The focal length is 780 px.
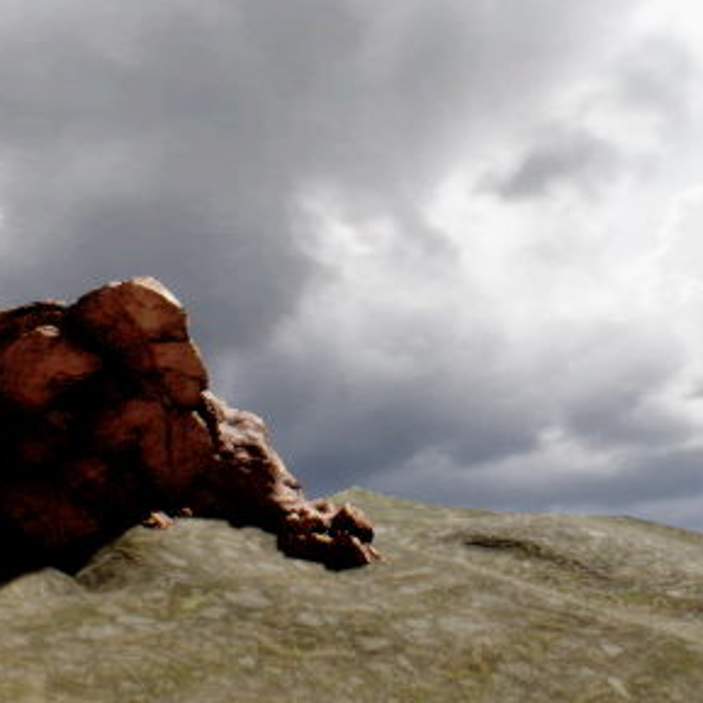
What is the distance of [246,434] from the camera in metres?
30.2

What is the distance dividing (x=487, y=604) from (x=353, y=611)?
429 centimetres

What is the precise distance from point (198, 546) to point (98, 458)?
4.24 metres

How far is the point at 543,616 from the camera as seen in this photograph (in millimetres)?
21496

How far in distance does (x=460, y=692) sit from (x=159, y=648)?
646 centimetres

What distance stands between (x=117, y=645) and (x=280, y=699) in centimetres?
354

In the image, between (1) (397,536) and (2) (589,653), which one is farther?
(1) (397,536)

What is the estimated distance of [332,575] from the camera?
76.8 feet

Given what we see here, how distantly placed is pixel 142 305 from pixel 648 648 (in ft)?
62.4

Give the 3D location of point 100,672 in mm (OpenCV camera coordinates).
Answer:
(-4486, 5946, 15250)

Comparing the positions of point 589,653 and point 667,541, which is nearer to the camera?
point 589,653

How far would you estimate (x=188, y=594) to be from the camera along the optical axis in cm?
1996

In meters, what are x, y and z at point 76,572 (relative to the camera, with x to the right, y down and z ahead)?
(-6.80, 5.66, 21.05)

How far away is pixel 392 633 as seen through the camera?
19.4 meters

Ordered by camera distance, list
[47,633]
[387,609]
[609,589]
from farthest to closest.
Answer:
[609,589] → [387,609] → [47,633]

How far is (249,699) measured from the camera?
50.8ft

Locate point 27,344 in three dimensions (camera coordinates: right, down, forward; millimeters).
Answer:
(-10012, -204, 26278)

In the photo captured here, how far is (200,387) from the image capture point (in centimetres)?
2775

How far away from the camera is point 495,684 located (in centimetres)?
1750

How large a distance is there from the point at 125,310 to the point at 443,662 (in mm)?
16016

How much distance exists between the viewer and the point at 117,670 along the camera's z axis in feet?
50.8

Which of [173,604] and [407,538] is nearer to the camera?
[173,604]

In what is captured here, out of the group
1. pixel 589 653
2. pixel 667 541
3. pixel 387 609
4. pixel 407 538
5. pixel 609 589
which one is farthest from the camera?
pixel 667 541
